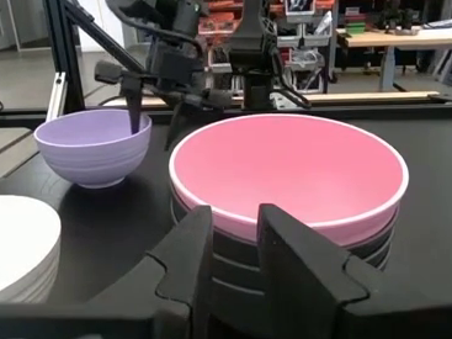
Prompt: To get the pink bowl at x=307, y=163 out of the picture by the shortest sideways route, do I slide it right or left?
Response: Right

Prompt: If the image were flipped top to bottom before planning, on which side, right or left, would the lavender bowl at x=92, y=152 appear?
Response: Left

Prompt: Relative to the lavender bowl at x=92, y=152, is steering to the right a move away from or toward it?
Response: Away from

